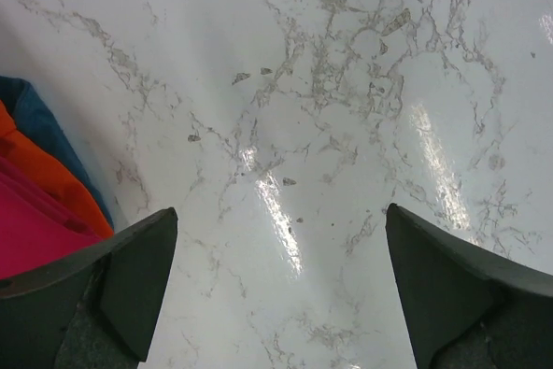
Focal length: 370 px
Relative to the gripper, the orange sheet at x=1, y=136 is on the left.
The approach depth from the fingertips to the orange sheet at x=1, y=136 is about 9.8 centimeters.
